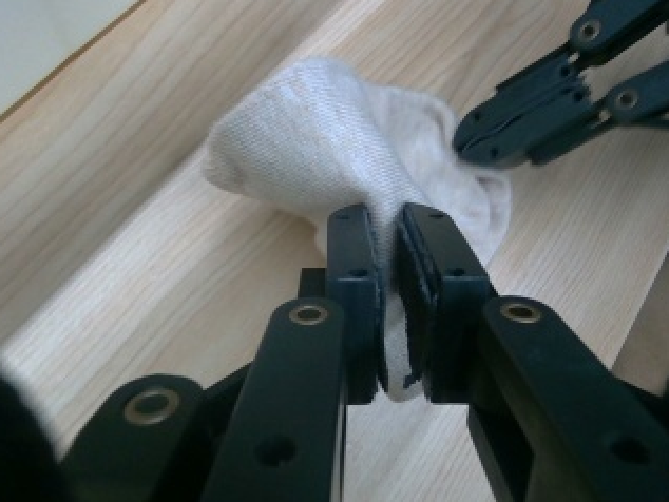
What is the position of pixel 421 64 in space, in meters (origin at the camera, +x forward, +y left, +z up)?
(0.174, -0.033, 0.071)

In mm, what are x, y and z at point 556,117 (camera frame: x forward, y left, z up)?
(127, -63, 38)

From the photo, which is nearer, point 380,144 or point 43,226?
point 380,144

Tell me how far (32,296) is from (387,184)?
10.3cm

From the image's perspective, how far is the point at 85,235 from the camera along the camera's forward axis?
0.443ft

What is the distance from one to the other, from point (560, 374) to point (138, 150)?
132 millimetres

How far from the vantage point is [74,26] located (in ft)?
0.419

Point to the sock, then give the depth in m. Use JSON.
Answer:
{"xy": [328, 146], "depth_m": 0.093}

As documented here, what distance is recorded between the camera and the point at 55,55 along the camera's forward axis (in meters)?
0.130

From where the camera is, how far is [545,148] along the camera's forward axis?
0.135m

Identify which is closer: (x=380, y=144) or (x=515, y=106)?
(x=380, y=144)

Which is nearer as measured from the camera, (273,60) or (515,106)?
(515,106)

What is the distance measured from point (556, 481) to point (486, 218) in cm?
10.7

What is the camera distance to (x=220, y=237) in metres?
0.145

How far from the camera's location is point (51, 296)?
130 mm

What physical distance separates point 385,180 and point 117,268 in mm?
86

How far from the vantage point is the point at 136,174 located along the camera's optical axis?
141mm

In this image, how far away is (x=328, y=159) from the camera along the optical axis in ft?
0.310
